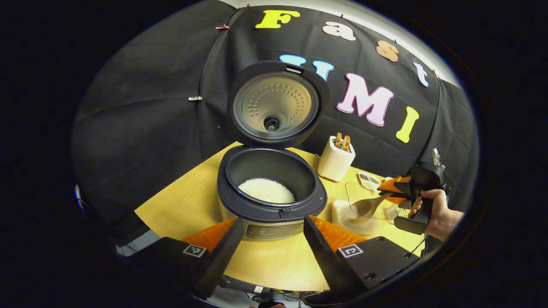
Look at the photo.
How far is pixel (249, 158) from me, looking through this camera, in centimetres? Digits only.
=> 35.2
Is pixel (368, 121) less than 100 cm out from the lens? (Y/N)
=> Y
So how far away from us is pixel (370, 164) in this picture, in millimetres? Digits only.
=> 741
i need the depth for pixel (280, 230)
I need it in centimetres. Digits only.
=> 21.3
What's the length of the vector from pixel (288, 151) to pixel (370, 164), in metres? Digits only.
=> 0.691
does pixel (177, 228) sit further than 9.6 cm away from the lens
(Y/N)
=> Y
